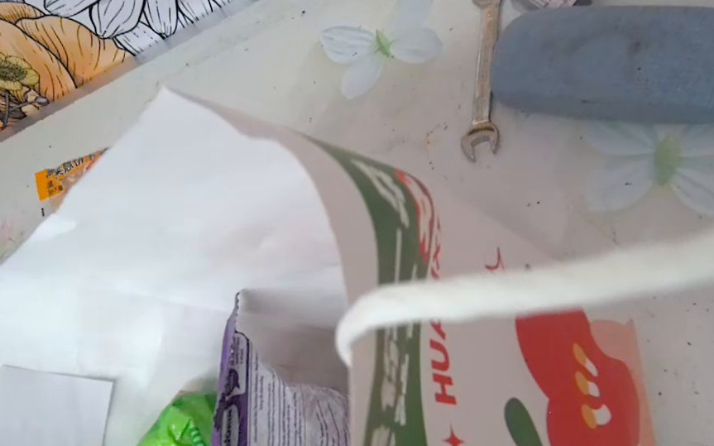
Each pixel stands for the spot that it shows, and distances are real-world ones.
Going straight from pixel x=643, y=91 to pixel x=213, y=35 covers 41.4 cm.
Looking through the camera, pixel x=64, y=425 is about 23.0 cm away.
Measured from the camera, the farther of pixel x=662, y=120 and pixel x=213, y=35 is pixel x=213, y=35.
From the lens, pixel x=518, y=168 is about 39.4 cm away.
The depth of pixel x=136, y=69 is 63.6 cm.
From the viewpoint of this photo, pixel x=643, y=91 is 34.7 cm away.
